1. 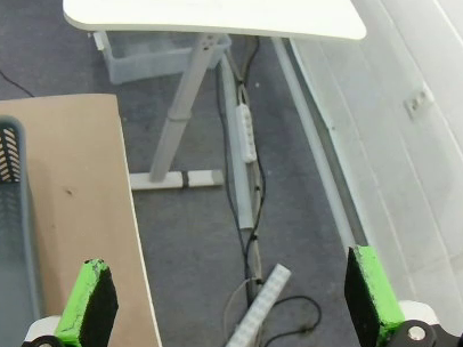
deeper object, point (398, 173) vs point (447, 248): Point (398, 173).
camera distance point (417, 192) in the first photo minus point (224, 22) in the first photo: 0.6 m.
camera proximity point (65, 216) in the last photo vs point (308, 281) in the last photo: Point (65, 216) in the last photo.
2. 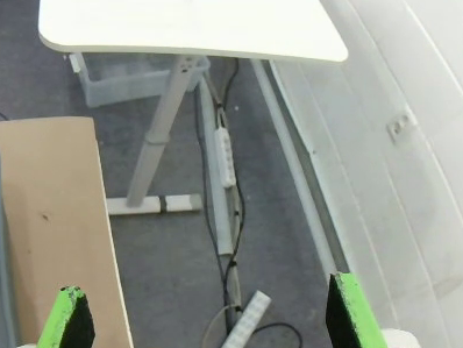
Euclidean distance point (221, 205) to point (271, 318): 0.5 m.
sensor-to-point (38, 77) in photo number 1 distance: 1.5 m.
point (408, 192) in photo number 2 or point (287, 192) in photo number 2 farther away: Point (287, 192) in photo number 2.
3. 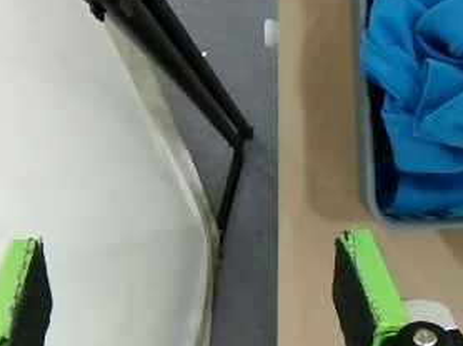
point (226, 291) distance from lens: 1.4 m.
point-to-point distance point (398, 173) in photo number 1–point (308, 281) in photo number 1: 0.5 m.
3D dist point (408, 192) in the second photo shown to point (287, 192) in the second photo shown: 0.6 m.
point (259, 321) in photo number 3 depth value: 1.4 m.
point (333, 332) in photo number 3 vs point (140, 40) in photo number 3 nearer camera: Point (140, 40) in photo number 3.
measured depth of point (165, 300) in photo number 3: 1.1 m.
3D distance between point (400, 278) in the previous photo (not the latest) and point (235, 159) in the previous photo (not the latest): 0.8 m.
